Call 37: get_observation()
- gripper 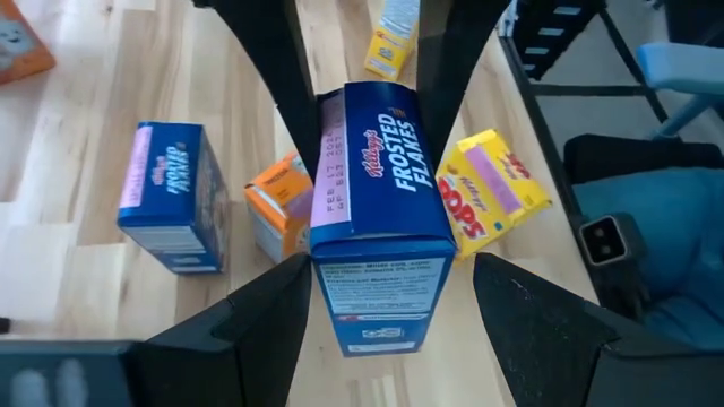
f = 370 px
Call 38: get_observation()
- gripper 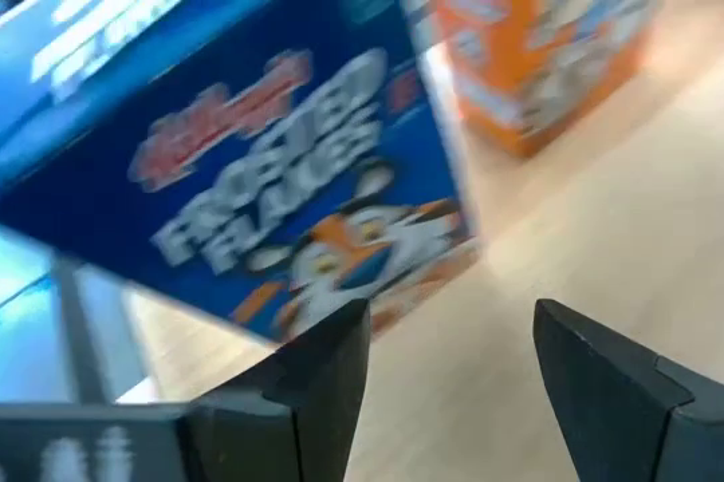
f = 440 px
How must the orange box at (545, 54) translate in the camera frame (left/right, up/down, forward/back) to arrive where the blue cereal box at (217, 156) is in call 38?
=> left 7.3 centimetres / down 4.7 centimetres / back 6.9 centimetres
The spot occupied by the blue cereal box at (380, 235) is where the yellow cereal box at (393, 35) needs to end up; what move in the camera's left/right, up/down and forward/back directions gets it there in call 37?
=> left 2.7 centimetres / down 19.4 centimetres / back 29.3 centimetres
